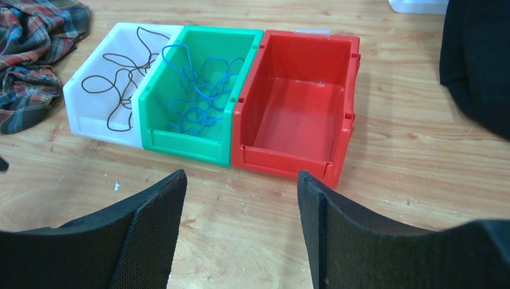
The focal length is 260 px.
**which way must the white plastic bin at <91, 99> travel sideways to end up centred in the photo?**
right

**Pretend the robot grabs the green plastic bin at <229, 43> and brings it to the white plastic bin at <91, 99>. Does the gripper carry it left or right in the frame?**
left

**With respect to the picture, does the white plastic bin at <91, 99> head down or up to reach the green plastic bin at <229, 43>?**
up

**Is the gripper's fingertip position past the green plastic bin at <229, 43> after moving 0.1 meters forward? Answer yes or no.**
No.

